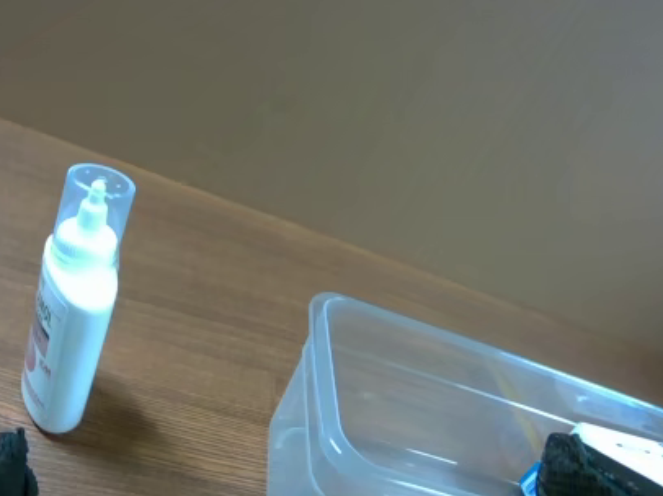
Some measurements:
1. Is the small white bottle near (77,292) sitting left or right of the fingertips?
left
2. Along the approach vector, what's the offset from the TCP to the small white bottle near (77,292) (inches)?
5.4 inches
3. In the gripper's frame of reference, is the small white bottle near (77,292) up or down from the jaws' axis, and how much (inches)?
down 1.6 inches
